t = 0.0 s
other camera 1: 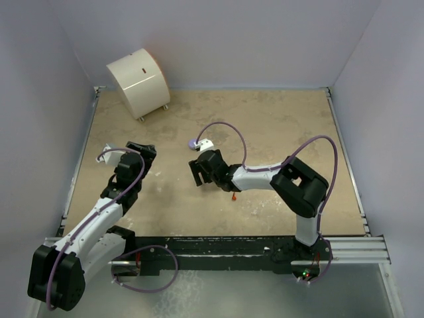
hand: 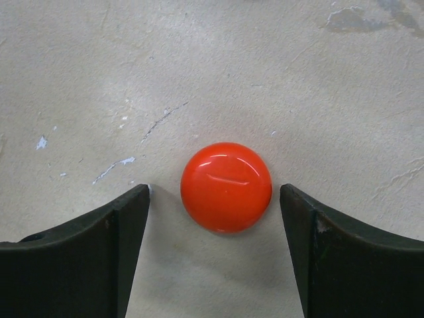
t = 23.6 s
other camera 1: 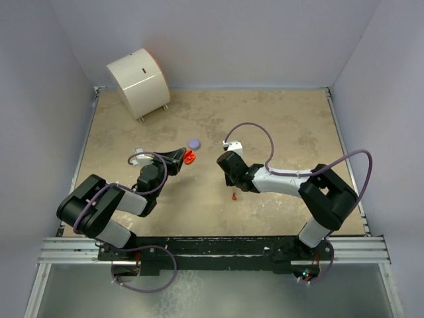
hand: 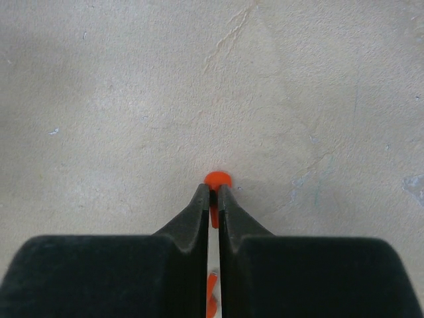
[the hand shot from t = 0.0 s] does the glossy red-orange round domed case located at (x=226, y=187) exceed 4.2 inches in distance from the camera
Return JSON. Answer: {"value": true}
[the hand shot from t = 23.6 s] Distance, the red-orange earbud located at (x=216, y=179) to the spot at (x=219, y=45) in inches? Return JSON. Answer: {"value_in": 3.0}
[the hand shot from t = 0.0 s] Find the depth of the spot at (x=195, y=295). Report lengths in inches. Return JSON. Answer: {"value_in": 6.3}
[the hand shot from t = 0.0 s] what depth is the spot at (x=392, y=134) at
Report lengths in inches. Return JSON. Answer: {"value_in": 5.9}
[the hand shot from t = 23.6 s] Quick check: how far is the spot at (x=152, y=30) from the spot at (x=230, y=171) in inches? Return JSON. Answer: {"value_in": 3.6}
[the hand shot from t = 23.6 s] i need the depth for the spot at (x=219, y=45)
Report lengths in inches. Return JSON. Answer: {"value_in": 5.7}
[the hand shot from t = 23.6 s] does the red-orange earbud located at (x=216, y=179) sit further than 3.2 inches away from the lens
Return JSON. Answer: {"value": true}
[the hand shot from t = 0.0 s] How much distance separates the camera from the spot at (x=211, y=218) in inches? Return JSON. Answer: {"value_in": 5.5}
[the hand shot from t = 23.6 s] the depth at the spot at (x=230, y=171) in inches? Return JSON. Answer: {"value_in": 6.3}
